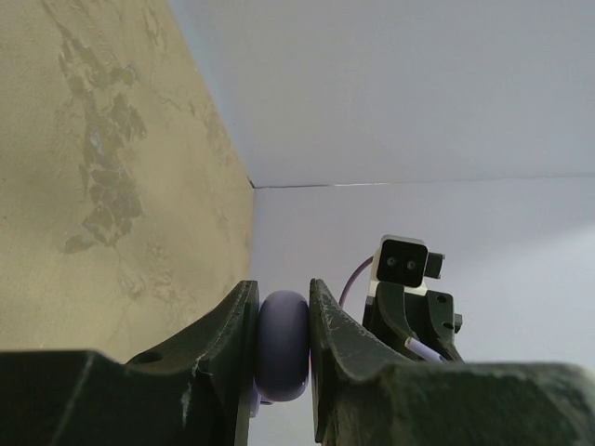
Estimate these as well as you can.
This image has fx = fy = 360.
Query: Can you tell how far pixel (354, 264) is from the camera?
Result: Approx. 86.8 cm.
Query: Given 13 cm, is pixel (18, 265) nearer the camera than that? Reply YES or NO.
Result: NO.
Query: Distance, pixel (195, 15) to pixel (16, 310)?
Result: Approx. 43.1 cm.
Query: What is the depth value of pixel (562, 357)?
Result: Approx. 76.9 cm.
